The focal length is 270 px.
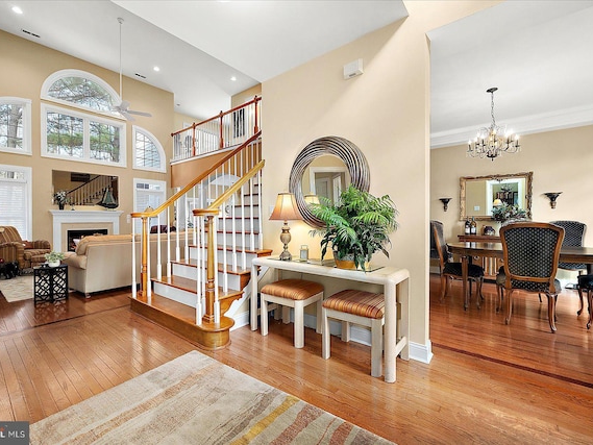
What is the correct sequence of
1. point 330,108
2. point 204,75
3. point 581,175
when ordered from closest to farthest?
1. point 330,108
2. point 581,175
3. point 204,75

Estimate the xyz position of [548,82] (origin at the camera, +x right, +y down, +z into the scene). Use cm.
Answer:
(339, -188, 376)

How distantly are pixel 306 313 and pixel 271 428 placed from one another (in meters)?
1.49

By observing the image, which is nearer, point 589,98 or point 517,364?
point 517,364

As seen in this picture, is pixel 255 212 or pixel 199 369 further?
pixel 255 212

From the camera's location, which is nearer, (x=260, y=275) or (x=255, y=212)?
(x=260, y=275)

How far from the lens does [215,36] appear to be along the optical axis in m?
2.49

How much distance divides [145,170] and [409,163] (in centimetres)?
838

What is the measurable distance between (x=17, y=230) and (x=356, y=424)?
26.9ft

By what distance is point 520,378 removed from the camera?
6.51 ft

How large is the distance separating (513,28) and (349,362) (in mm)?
2941

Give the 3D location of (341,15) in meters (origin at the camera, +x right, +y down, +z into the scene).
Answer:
(0.37, -1.71, 2.26)

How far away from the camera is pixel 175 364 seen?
2.12m

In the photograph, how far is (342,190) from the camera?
2.67 m

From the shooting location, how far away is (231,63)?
297 centimetres

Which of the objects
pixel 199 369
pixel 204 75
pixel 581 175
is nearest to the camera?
pixel 199 369

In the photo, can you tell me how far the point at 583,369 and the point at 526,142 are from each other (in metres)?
4.58

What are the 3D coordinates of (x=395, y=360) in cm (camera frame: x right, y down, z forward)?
(73, 102, 205)

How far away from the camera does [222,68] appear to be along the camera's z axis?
703 centimetres

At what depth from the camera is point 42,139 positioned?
6.52 metres

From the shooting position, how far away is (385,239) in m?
2.22

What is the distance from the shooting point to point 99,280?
3941 mm

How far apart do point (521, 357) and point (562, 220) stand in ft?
13.2
